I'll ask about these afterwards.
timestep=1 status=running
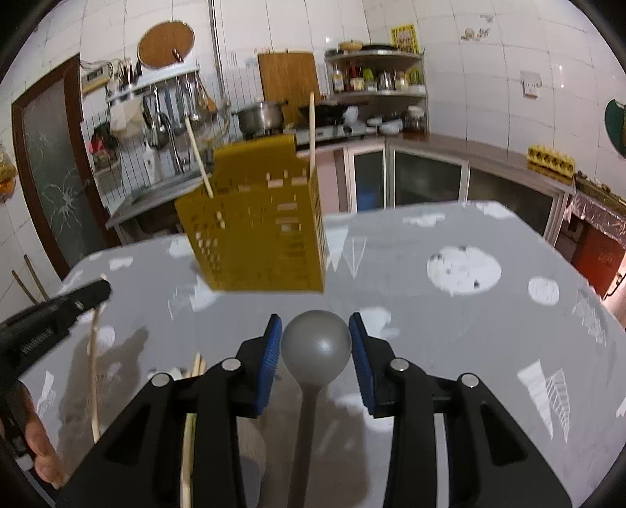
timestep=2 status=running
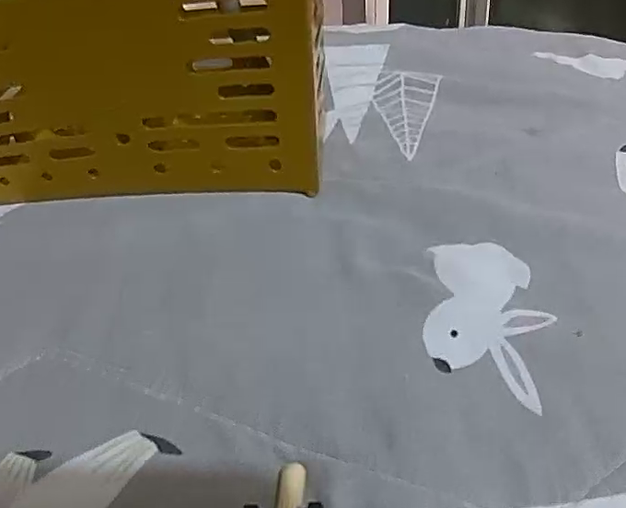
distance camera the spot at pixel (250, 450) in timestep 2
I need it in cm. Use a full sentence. The spot at pixel (250, 450) in timestep 2 has a depth from the camera of 13.2 cm.
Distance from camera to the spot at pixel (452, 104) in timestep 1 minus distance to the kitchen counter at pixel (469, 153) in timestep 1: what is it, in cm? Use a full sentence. Behind the kitchen counter at pixel (469, 153) in timestep 1, at a greater camera distance, sits the spot at pixel (452, 104) in timestep 1, by 36.6 cm.
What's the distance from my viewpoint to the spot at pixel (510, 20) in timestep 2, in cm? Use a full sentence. Measured from the camera, the spot at pixel (510, 20) in timestep 2 is 128.3 cm away.
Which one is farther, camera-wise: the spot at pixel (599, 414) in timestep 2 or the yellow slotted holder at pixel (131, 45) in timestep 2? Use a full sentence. When the spot at pixel (599, 414) in timestep 2 and the yellow slotted holder at pixel (131, 45) in timestep 2 are compared by camera distance, the farther is the yellow slotted holder at pixel (131, 45) in timestep 2.
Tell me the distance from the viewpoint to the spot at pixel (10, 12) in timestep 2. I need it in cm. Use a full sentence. The camera depth at the spot at pixel (10, 12) in timestep 2 is 16.9 cm.
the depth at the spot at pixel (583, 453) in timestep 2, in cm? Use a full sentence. The camera depth at the spot at pixel (583, 453) in timestep 2 is 12.8 cm.
